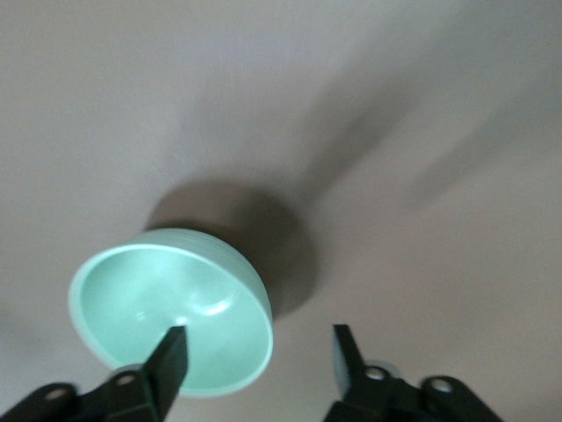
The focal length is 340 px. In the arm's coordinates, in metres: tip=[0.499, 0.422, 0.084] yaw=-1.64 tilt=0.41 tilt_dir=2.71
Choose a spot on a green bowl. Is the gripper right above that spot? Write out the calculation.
Green bowl: at (170, 277)
Spot straight below the gripper: (285, 239)
Offset right in the picture ≈ -0.085 m
Offset up in the picture ≈ -0.033 m
Picture right, in the arm's axes = (cos(yaw), sin(yaw)) = (cos(-1.64), sin(-1.64)) = (-0.069, -0.998)
Picture up, in the arm's axes = (-sin(yaw), cos(yaw)) = (0.998, -0.069)
Move = offset right · picture right + offset up · picture up = -0.085 · (-0.069, -0.998) + (-0.033) · (0.998, -0.069) = (-0.027, 0.087) m
New position = tip + move = (0.499, 0.422) + (-0.027, 0.087) = (0.472, 0.509) m
Length of the move = √((-0.027)² + 0.087²) = 0.091 m
Lined up (within 0.02 m)? 0.091 ≥ 0.02, so no
